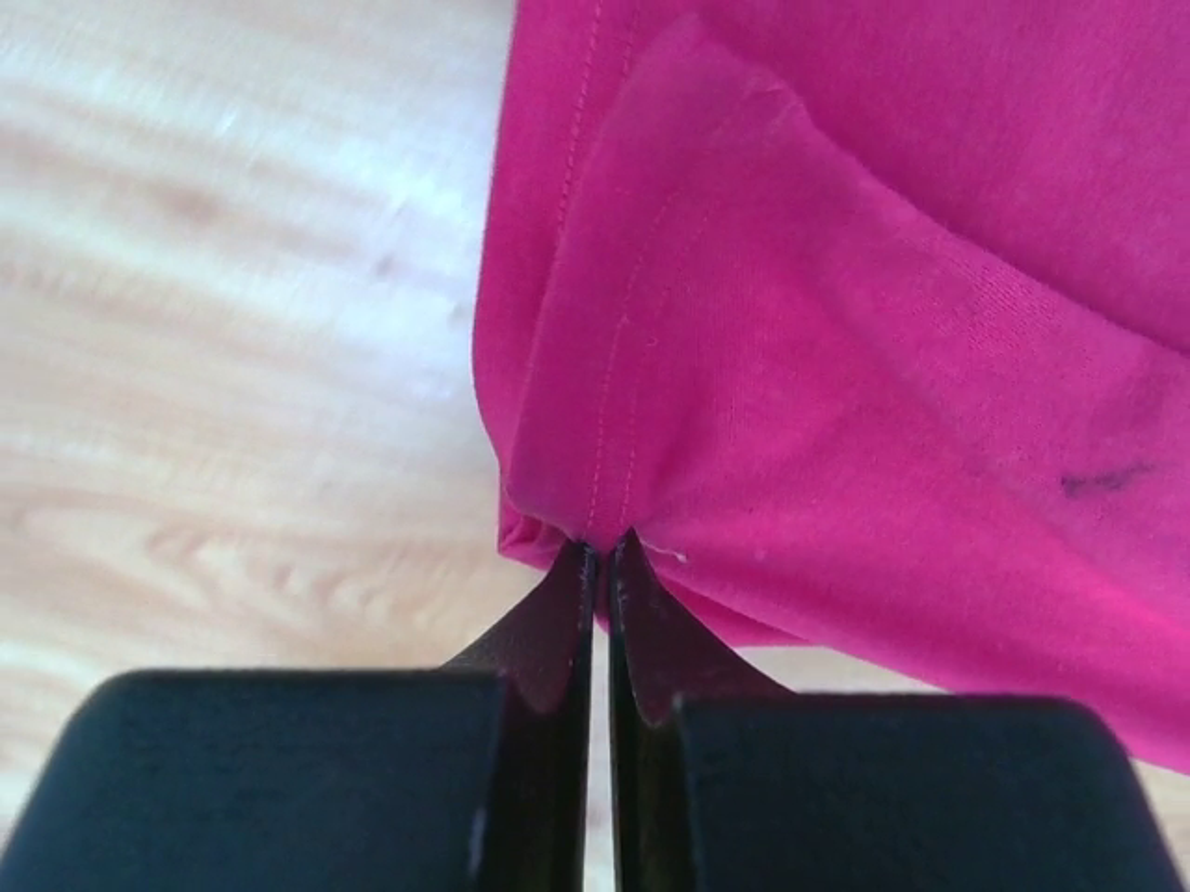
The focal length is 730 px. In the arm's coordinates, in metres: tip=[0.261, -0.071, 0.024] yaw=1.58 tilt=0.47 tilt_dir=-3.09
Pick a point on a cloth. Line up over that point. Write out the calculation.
Cloth: at (832, 316)
Going straight down, the gripper lands at: (604, 518)
Gap right in the picture ≈ 0.044 m
Gap up in the picture ≈ 0.046 m
Picture right, in the arm's axes = (cos(yaw), sin(yaw)) = (cos(1.58), sin(1.58)) = (-0.009, 1.000)
Picture up, in the arm's axes = (-sin(yaw), cos(yaw)) = (-1.000, -0.009)
Move = gap right * picture right + gap up * picture up = 0.044 * (-0.009, 1.000) + 0.046 * (-1.000, -0.009) = (-0.046, 0.044) m
Target = tip + move = (0.261, -0.071) + (-0.046, 0.044) = (0.215, -0.027) m
Length of the move = sqrt((-0.046)^2 + 0.044^2) = 0.064 m
Already lined up (within 0.02 m)? 0.064 >= 0.02, so no
